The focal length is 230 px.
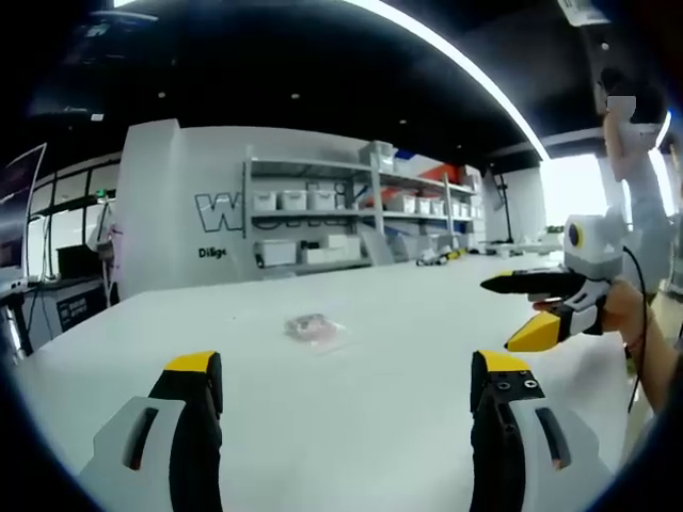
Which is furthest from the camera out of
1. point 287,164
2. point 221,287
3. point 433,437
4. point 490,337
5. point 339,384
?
point 287,164

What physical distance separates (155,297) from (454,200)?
185.35 inches

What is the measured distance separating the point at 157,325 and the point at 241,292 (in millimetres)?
417

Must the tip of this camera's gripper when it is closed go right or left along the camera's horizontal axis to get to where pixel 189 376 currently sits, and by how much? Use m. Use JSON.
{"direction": "left", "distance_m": 0.064}

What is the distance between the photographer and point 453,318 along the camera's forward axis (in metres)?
0.38

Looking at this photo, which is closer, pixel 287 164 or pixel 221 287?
pixel 221 287

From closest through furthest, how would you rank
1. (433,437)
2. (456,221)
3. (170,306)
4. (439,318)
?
(433,437) → (439,318) → (170,306) → (456,221)

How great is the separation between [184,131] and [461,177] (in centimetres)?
529.8

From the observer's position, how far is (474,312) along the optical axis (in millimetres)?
397

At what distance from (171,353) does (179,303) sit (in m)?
0.44

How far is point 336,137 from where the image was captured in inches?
128.83

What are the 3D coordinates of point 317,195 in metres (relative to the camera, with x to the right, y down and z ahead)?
(-0.330, -0.714, 2.571)

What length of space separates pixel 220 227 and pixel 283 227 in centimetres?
83.1

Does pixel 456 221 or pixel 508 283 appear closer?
pixel 508 283

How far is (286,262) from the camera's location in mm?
2512

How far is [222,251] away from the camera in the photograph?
2.49 meters

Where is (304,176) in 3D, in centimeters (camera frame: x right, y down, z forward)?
(-56.7, -110.9, 296.3)

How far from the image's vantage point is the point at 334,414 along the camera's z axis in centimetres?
16.4

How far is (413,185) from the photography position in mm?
3471

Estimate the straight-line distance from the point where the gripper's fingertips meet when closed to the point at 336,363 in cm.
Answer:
16.4

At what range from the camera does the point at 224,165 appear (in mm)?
2479

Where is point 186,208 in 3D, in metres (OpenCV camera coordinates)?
(-1.950, -0.592, 2.231)

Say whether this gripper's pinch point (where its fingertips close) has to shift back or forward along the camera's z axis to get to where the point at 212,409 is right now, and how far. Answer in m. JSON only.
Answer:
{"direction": "back", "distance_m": 0.064}

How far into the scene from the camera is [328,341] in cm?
33.3

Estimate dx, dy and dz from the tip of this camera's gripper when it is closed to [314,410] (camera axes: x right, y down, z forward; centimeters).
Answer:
(-2.6, 8.8, 4.6)

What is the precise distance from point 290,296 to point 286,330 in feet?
1.06

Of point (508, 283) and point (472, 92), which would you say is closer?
point (508, 283)
